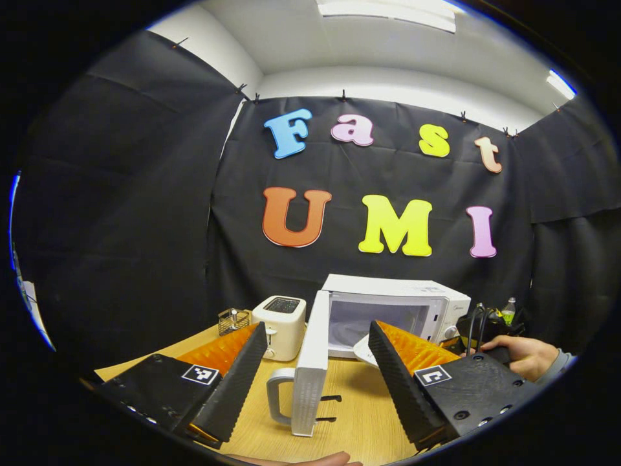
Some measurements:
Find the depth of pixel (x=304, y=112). about 961 millimeters
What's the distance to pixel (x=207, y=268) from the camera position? about 856 millimeters
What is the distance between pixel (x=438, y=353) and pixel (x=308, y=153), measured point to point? about 998 millimeters
